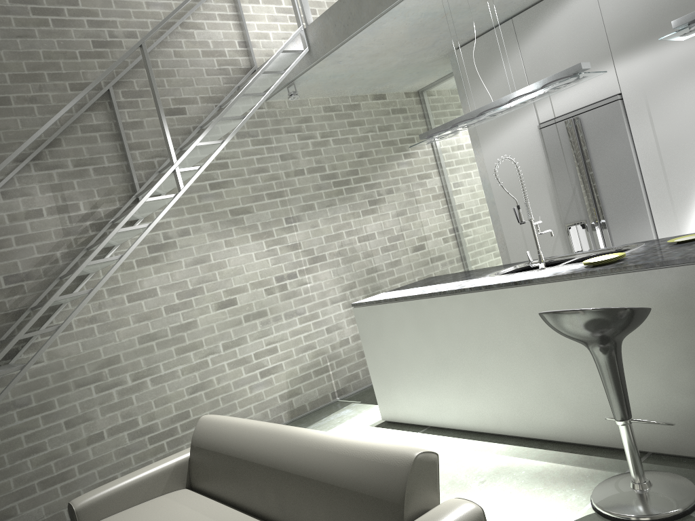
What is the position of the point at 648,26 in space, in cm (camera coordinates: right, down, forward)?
(220, -171, 440)

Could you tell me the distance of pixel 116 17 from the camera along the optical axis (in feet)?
16.7

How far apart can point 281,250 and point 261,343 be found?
0.90 meters

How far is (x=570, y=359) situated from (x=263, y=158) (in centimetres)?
352

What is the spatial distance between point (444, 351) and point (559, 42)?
2.79m

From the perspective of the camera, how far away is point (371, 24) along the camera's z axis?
4.53 m

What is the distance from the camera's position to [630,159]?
467 cm

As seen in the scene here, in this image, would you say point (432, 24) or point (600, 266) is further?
point (432, 24)

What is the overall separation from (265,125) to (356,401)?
2.78m

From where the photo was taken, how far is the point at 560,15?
489cm

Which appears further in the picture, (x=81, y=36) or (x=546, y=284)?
(x=81, y=36)

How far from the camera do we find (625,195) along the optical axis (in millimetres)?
4761

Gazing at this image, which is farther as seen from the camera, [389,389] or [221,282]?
[221,282]

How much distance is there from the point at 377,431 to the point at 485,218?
310cm

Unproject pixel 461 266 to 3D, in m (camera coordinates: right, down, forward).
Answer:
(1.35, 0.08, 7.14)

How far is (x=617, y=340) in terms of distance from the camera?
2.55 meters

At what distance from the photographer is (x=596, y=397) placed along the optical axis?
127 inches

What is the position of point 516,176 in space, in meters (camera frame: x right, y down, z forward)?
(1.56, -0.77, 5.55)

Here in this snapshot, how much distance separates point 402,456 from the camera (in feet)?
6.49

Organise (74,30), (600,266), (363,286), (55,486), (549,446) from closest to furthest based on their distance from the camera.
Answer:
(600,266)
(549,446)
(55,486)
(74,30)
(363,286)

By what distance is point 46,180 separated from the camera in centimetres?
459

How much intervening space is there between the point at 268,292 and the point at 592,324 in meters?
3.57

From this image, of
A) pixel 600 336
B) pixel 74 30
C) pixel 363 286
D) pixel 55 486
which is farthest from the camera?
pixel 363 286
